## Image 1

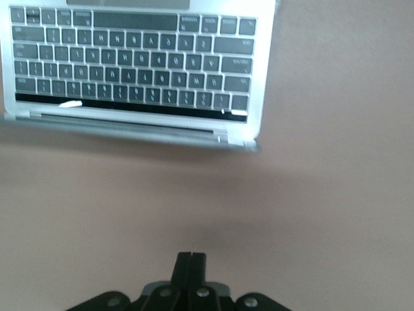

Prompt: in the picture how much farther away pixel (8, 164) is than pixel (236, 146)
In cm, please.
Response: 6.0 cm

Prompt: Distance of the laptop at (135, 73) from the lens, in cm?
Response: 31.9 cm

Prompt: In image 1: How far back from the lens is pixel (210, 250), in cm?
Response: 35.0 cm

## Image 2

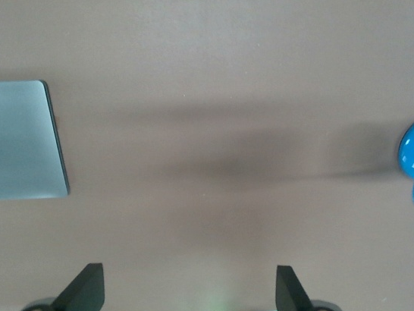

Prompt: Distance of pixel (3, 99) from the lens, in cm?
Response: 49.4 cm

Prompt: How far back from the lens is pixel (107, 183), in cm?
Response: 55.7 cm

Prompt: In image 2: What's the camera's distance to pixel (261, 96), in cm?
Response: 51.3 cm

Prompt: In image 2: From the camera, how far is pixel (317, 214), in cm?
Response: 58.9 cm

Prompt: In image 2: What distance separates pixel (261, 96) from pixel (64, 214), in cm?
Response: 43.8 cm

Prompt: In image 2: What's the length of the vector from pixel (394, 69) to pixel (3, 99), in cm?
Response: 66.7 cm

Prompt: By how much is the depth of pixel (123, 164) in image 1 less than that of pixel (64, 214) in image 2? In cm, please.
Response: 22.6 cm

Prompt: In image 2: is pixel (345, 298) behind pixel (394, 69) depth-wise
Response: yes

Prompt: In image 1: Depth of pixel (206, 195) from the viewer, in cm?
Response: 34.0 cm

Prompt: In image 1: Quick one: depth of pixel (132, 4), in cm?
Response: 30.7 cm

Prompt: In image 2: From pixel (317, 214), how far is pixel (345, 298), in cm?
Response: 24.3 cm

